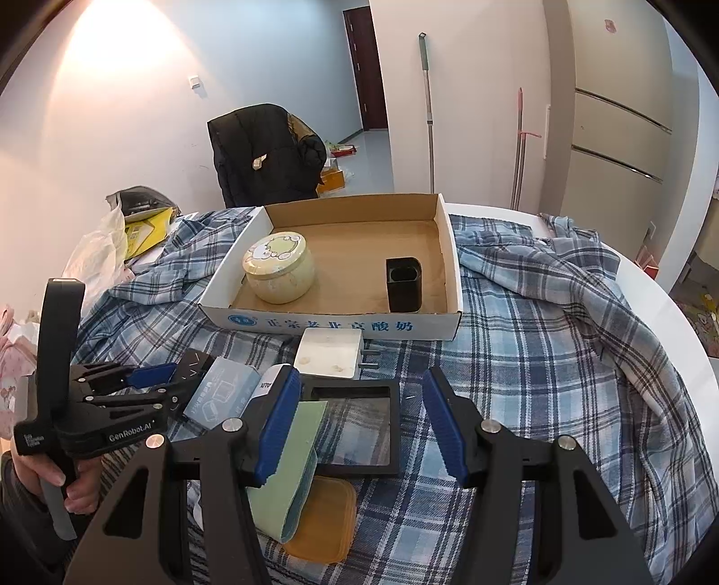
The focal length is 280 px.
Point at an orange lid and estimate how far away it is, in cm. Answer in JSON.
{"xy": [323, 537], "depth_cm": 12.6}
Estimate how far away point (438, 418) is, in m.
0.09
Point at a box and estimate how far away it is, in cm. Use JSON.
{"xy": [350, 234], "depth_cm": 33.9}
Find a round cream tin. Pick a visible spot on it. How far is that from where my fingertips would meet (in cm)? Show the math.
Where the fingertips would meet: at (360, 376), depth ≈ 12.9 cm
Round cream tin: at (278, 267), depth ≈ 24.6 cm
Ahead = object depth − fingertip depth = 24.6 − 12.9 = 11.7 cm
Right of the fingertips ≈ -7.4 cm
Down from the fingertips ≈ -6.7 cm
Distance = √(ahead² + right² + down²) = √(11.7² + (-7.4)² + (-6.7)²) = 15.4 cm
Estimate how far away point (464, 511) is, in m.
0.13
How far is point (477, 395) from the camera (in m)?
0.18
